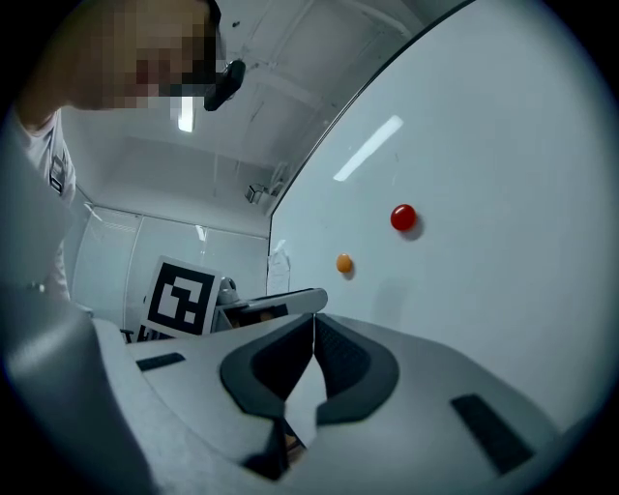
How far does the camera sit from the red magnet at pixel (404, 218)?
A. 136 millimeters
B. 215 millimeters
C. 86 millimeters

A

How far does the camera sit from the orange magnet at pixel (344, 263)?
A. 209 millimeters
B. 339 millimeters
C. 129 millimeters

A

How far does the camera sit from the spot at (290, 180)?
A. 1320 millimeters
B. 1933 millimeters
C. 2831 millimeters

B

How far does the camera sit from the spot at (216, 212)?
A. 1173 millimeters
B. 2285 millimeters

B

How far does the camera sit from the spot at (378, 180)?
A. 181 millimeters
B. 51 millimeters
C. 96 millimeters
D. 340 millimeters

A

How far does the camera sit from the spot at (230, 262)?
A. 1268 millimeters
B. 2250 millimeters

B

